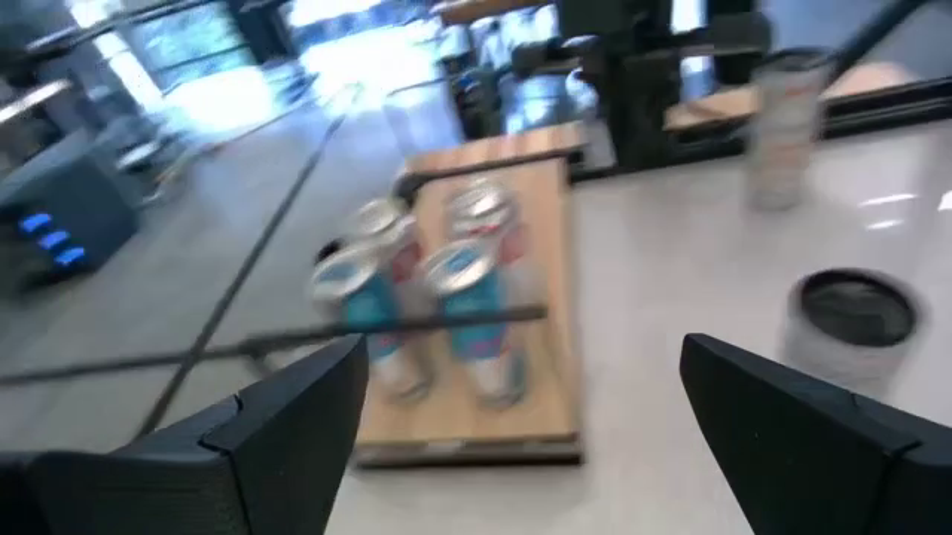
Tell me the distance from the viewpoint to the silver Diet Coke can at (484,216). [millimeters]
I'd estimate 379 millimeters.

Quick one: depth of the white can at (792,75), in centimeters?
I'd say 44.6 centimeters.

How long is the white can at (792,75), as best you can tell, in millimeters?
It measures roughly 161 millimeters.

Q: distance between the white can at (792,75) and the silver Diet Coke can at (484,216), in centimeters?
The distance is about 32.9 centimeters.

